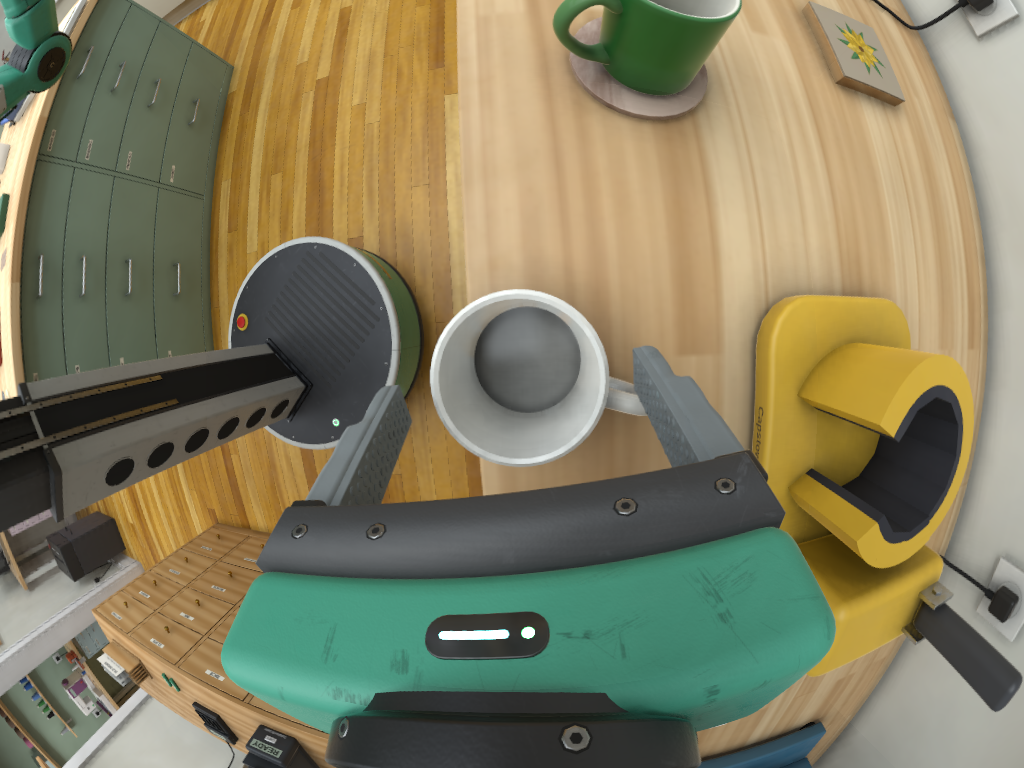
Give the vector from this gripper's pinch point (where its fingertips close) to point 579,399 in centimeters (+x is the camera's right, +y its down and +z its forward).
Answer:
(3.6, 0.8, 5.2)

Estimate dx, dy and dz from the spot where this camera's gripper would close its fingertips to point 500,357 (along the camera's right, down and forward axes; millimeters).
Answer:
(-10, -19, 96)

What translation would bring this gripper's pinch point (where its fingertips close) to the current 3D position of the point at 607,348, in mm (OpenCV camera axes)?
(63, -25, 93)

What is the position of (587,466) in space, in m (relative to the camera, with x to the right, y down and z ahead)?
(0.054, 0.059, 0.273)

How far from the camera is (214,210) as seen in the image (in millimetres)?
1146

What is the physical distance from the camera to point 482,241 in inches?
9.97

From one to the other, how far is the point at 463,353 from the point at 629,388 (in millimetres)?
101

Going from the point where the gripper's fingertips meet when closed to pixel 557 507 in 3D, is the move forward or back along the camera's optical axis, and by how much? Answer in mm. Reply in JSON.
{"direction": "back", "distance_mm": 93}

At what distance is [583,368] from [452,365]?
0.085 metres

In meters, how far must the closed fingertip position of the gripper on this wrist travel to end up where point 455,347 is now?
0.047

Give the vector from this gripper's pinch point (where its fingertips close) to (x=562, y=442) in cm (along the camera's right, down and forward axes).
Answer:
(2.2, 2.6, 1.5)

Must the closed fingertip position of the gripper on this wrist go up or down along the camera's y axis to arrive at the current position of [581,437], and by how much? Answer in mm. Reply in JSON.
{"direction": "down", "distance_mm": 23}

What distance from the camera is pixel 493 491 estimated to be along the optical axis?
28.2 cm

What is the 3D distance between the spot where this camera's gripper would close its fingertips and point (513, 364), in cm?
9.7

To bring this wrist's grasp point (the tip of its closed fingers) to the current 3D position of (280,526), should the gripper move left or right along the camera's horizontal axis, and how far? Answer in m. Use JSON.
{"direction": "left", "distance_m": 0.057}

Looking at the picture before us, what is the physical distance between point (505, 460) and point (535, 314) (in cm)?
11.4

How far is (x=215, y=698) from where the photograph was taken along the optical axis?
1.735 ft

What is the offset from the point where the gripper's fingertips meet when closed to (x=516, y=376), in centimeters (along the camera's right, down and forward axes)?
(0.1, -0.6, 9.8)

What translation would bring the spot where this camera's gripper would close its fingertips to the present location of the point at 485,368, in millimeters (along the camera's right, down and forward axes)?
(-20, -11, 98)

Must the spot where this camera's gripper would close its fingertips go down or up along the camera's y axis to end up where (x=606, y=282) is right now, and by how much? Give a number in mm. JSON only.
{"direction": "up", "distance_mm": 69}
